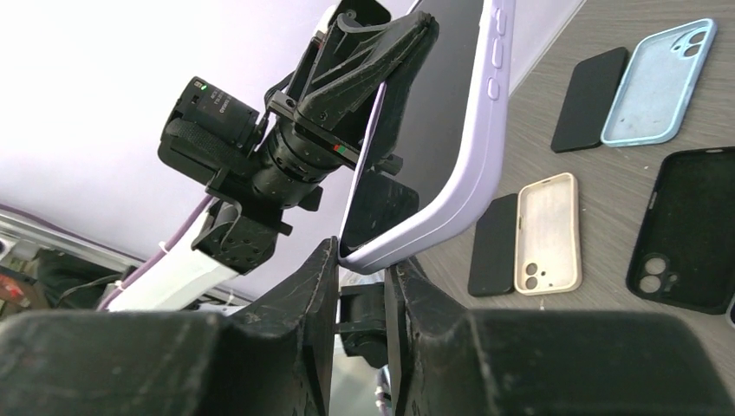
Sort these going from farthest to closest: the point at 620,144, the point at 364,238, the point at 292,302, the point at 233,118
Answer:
the point at 620,144, the point at 233,118, the point at 364,238, the point at 292,302

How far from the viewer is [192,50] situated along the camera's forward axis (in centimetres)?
57.4

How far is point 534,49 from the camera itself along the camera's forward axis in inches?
25.71

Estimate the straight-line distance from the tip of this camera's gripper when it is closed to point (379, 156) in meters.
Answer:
0.038

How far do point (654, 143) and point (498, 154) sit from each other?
16.41 inches

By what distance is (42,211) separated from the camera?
2.068 ft

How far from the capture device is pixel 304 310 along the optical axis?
0.271ft

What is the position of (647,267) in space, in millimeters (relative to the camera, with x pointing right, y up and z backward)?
(259, -54, -345)

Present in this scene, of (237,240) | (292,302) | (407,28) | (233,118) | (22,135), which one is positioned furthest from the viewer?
(22,135)

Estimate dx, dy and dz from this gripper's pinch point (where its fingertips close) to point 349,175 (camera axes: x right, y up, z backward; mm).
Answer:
(-35, 82, -575)

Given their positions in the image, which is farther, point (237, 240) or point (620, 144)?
point (620, 144)

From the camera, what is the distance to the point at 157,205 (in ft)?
2.192

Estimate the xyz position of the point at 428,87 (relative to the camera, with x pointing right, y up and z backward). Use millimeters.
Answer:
(20, 42, -130)

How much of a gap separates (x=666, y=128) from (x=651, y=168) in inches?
1.78

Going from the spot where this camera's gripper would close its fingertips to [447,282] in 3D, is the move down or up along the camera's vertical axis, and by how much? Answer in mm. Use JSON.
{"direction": "down", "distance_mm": 93}

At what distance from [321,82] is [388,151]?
9.6 centimetres

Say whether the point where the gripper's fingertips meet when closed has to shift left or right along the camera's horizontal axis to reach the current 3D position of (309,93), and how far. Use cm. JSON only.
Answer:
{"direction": "left", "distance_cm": 3.1}

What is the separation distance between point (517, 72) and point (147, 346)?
0.737 meters

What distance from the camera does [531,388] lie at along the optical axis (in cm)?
3.0

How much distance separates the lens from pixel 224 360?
4.3 centimetres

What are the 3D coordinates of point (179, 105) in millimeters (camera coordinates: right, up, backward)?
(-131, 72, -257)

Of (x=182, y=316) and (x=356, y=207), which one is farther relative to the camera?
(x=356, y=207)

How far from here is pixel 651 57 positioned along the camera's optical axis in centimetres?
44.0

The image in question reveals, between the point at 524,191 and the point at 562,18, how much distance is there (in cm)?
34.1

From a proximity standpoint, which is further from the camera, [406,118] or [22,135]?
[22,135]

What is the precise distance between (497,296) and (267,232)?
0.309m

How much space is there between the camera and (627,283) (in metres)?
0.348
